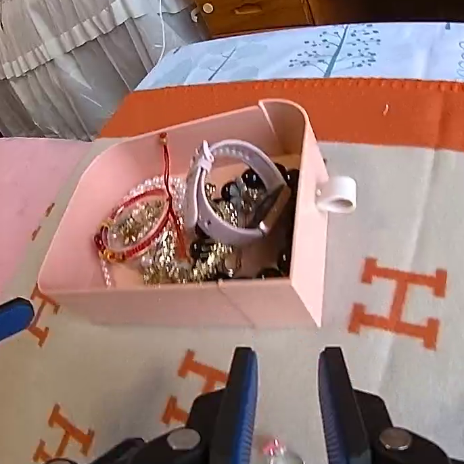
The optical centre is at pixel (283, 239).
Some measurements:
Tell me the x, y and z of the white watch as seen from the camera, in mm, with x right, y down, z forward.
(-45, -19, 213)
